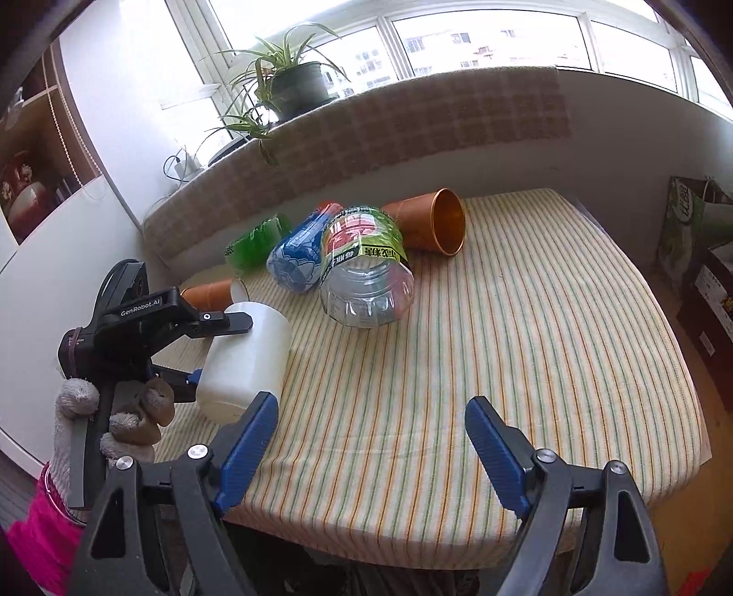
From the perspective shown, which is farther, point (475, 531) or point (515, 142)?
point (515, 142)

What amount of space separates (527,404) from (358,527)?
0.458ft

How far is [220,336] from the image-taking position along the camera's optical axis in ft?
0.72

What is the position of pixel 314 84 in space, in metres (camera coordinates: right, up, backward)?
(-0.114, 0.486, -0.432)

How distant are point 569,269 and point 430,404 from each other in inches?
7.58

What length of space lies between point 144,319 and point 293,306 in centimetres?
19.5

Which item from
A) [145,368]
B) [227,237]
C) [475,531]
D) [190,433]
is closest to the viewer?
[475,531]

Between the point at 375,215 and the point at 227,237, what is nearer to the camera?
the point at 375,215

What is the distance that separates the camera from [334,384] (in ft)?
0.77

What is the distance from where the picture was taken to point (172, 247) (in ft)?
1.85

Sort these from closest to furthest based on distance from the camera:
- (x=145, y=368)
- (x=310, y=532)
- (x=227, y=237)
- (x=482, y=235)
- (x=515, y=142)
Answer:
1. (x=310, y=532)
2. (x=145, y=368)
3. (x=482, y=235)
4. (x=515, y=142)
5. (x=227, y=237)

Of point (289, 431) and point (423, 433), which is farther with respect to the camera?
point (289, 431)

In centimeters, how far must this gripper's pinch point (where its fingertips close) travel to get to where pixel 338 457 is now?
9.0

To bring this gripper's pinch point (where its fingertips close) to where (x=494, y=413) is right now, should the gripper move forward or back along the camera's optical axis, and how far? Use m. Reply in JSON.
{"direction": "back", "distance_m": 0.036}

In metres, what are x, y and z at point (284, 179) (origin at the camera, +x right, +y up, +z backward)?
(-0.151, 0.245, -0.445)

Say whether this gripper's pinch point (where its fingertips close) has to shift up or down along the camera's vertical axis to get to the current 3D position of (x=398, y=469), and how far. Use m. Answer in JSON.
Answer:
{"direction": "down", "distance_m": 0.065}

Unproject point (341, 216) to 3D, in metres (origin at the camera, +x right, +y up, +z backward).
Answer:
(-0.027, 0.099, -0.265)

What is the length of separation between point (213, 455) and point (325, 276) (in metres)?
0.17

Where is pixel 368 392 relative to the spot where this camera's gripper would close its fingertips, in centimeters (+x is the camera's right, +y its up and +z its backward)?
(-0.2, -2.3, -8.9)

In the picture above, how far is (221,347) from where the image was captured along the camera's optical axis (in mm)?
210

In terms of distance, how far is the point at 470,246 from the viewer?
301mm

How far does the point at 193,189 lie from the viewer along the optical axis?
1.495 ft

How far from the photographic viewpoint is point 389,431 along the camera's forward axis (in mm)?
190

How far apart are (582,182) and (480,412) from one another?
536 millimetres

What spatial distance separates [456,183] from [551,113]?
22.4 cm

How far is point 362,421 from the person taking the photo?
0.20 metres

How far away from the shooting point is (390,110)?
0.35m
